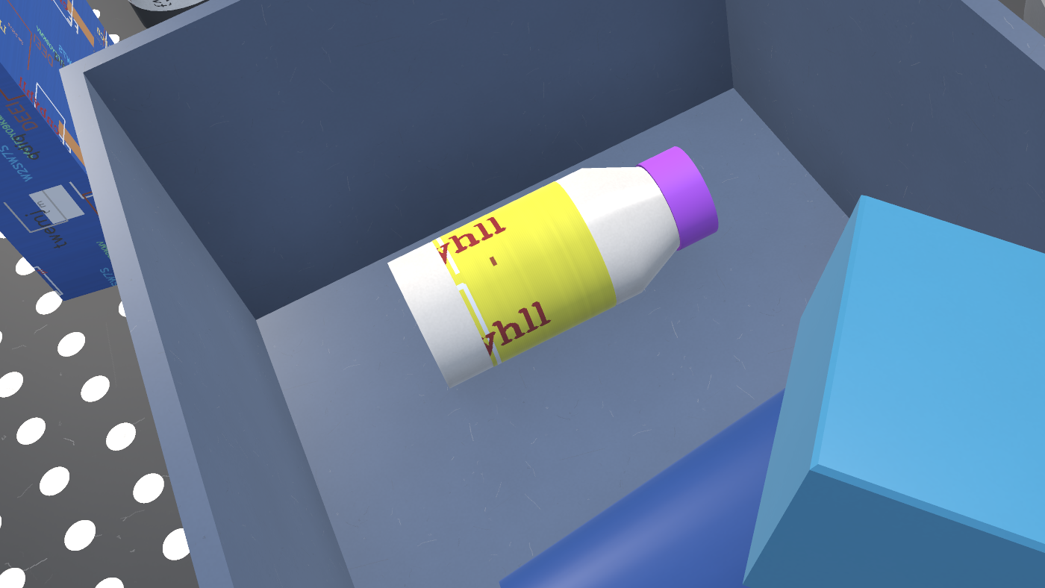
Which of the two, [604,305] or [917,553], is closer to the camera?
[917,553]

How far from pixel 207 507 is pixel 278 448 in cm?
10.3

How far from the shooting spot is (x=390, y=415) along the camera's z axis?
36.3 cm

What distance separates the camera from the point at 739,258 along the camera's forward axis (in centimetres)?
37.0

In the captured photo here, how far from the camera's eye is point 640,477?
0.332m

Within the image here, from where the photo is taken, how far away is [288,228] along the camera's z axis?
0.374 m

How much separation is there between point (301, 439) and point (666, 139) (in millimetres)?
162

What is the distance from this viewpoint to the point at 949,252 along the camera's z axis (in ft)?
0.715

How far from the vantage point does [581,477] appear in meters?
0.336

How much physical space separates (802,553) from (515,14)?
0.683 ft

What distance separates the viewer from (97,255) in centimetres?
41.1

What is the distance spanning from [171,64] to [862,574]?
224mm

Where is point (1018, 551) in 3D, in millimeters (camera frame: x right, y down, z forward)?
(76, 40, 178)

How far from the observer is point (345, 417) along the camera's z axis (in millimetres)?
366

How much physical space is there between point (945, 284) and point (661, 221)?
0.459 ft

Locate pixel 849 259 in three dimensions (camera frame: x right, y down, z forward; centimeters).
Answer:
(6.1, -0.6, 21.4)

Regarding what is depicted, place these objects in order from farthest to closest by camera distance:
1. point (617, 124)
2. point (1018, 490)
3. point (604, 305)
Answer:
point (617, 124)
point (604, 305)
point (1018, 490)

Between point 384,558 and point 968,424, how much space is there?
192mm

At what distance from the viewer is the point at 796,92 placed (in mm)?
362

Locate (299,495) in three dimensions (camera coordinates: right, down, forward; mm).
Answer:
(-61, 55, 316)

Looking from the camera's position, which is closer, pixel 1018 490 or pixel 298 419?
pixel 1018 490

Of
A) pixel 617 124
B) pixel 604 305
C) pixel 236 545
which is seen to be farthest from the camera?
pixel 617 124

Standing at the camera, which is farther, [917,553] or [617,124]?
[617,124]
